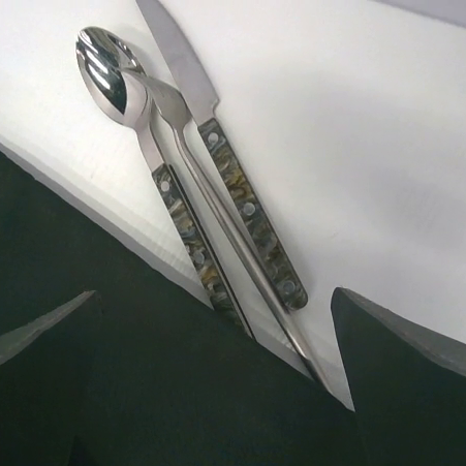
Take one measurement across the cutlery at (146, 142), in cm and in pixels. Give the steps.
Actual size ≈ 17.7 cm
Edge pixels: (82, 30), (233, 291)
Apparent size = √((233 - 82)² + (291 - 30)²) = 302 px
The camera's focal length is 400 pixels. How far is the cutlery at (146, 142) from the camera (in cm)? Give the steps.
Depth = focal length · actual size / apparent size = 400 · 17.7 / 302 = 23.4 cm
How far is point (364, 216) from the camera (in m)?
0.20
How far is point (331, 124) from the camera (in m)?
0.21
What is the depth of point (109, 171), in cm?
25.4
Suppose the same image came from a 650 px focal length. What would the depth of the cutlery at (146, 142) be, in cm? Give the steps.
Depth = focal length · actual size / apparent size = 650 · 17.7 / 302 = 38.1 cm
